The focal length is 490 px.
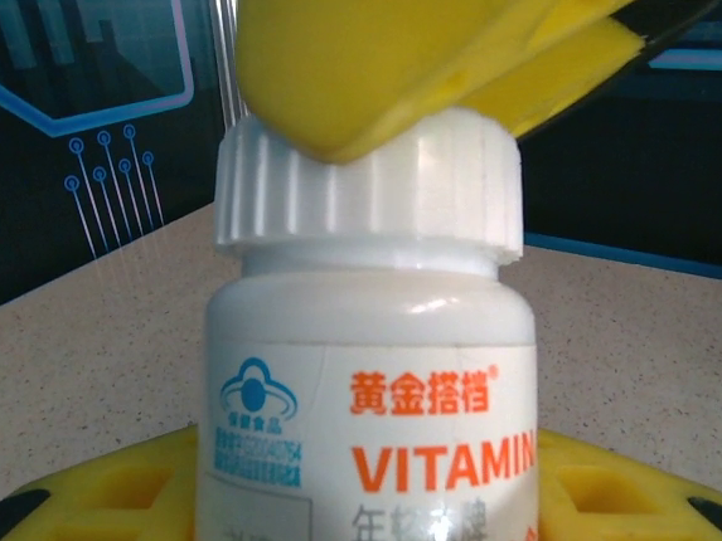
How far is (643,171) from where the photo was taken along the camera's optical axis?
1.802 ft

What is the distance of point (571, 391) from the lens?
1.209 feet

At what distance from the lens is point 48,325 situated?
45.5 cm

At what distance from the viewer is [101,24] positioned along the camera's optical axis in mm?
545

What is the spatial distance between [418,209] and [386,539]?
0.103 feet

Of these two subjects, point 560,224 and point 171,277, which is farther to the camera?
point 560,224

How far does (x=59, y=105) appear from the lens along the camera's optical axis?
52.4 centimetres

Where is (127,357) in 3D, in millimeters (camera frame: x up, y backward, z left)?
(-74, -411, 197)

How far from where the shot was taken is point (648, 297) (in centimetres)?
48.1

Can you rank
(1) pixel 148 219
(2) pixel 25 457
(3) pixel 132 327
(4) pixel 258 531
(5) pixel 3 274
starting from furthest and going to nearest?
(1) pixel 148 219
(5) pixel 3 274
(3) pixel 132 327
(2) pixel 25 457
(4) pixel 258 531

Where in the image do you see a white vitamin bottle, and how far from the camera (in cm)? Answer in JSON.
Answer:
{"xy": [369, 467], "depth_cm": 4.6}

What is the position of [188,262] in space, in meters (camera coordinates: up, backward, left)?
(0.010, -0.562, 0.199)

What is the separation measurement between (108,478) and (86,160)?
1.954 ft

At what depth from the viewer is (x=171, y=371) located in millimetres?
396

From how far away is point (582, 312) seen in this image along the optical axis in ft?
1.514

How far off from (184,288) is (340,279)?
497 millimetres

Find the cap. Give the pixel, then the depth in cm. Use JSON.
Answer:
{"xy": [369, 203], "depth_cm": 4.9}

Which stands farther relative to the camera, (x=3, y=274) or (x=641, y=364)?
(x=3, y=274)

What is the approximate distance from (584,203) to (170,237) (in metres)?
0.518
